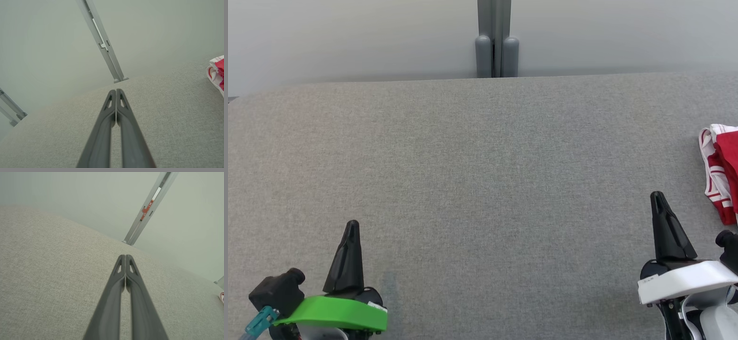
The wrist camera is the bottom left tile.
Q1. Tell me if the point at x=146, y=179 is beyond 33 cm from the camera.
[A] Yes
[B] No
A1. A

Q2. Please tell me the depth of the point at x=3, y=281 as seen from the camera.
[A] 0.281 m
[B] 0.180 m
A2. B

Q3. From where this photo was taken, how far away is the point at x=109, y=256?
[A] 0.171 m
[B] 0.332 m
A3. B

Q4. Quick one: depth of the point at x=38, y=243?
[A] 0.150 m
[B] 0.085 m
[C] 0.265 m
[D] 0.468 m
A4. C

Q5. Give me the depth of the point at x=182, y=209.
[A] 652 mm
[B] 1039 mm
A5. A

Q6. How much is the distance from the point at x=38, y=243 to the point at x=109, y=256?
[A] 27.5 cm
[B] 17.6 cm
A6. B

